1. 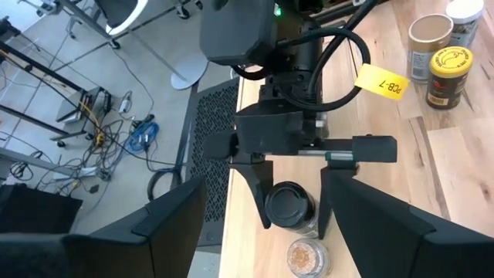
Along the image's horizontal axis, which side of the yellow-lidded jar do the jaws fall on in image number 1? Left.
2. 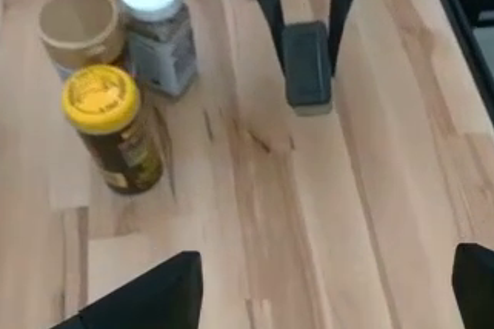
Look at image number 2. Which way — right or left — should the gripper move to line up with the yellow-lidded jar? Left.
